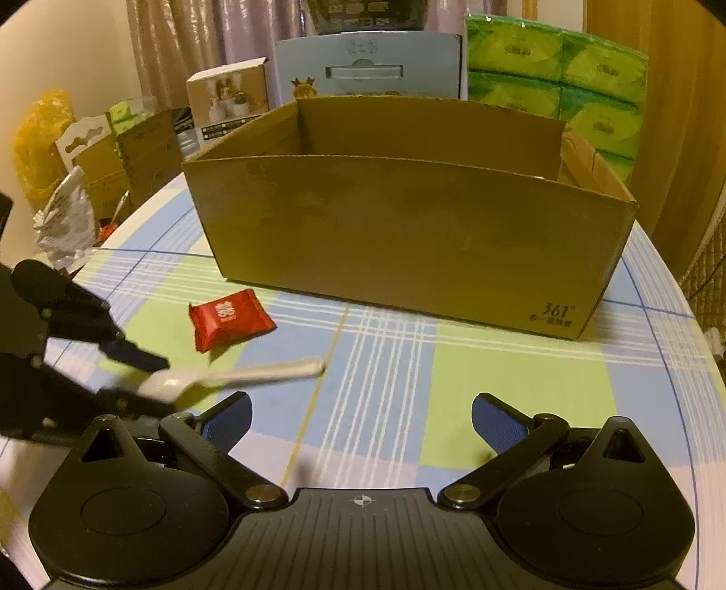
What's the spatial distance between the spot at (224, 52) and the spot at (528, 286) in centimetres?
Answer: 166 cm
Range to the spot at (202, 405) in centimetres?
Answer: 22 cm
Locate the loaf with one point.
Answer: No loaf visible
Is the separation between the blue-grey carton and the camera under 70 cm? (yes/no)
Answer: Yes
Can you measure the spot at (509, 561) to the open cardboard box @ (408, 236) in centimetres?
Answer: 20 cm
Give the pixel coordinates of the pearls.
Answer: Can't see any pearls
